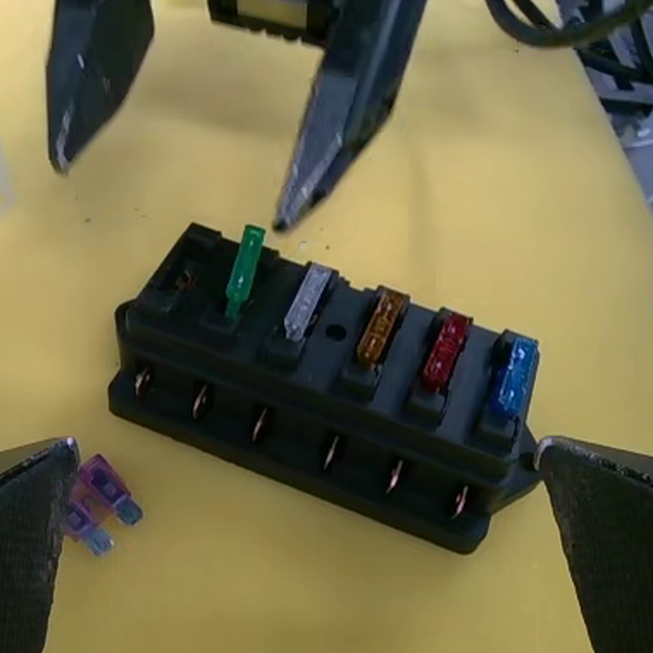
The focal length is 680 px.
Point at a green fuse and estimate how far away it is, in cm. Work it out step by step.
Position in the image: (248, 254)
Edges: (231, 317), (255, 226)
Span in pixels = √((255 − 231)² + (317 − 226)²) = 94 px
Physical span ≈ 2.2 cm
Depth = focal length × physical span ÷ span in pixels = 680 × 2.2 ÷ 94 = 15.9 cm
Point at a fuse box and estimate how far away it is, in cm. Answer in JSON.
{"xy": [371, 400], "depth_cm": 14.8}
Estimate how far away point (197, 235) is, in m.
0.166
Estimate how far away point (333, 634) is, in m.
0.144
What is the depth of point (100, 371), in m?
0.181
